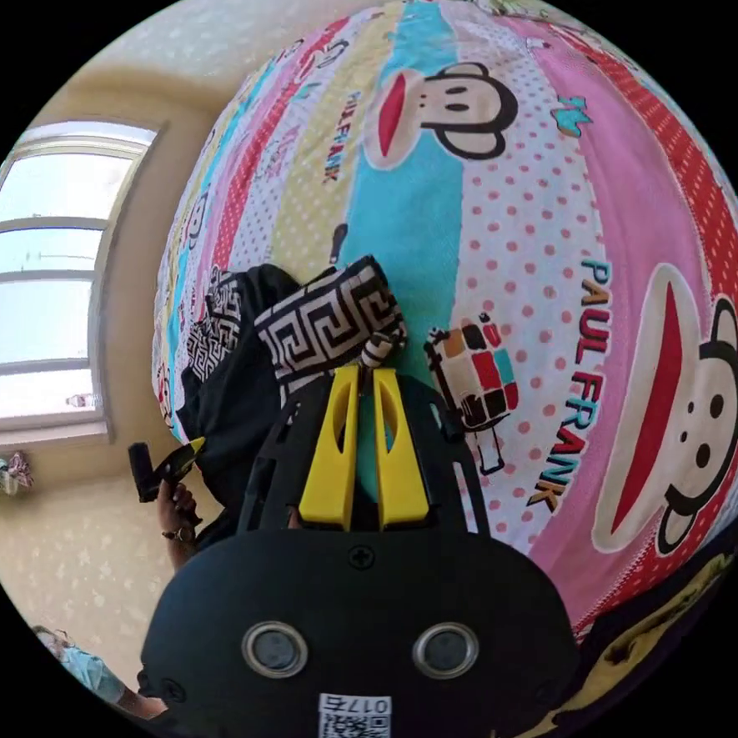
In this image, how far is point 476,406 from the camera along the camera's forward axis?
0.483 feet

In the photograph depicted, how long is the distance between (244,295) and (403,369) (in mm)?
209

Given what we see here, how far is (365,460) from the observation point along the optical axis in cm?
18.3

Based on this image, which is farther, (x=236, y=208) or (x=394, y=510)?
(x=236, y=208)

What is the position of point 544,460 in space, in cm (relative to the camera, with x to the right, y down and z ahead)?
(11.6, 5.8, 12.0)

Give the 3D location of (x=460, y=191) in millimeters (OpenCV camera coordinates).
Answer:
(74, -140, 146)

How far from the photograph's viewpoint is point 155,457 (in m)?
0.998

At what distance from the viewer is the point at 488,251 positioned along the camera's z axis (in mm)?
142

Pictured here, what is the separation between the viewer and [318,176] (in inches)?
8.36

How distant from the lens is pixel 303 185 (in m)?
0.223

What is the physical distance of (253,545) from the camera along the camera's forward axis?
42 mm

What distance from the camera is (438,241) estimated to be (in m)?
0.158

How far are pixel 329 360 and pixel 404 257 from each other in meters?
0.100

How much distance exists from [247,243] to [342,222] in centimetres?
17.1

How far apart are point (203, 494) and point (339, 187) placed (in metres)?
1.518

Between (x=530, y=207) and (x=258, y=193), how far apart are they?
1.164 ft

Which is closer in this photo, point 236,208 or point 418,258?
point 418,258

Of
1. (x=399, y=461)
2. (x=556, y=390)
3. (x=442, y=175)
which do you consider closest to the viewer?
(x=399, y=461)

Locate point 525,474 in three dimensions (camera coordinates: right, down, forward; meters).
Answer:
(0.106, 0.069, 0.126)

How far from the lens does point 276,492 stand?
0.201ft

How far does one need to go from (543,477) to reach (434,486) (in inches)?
4.52

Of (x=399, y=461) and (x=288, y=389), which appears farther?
(x=288, y=389)

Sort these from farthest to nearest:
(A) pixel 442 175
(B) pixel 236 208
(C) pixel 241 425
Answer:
(B) pixel 236 208
(C) pixel 241 425
(A) pixel 442 175
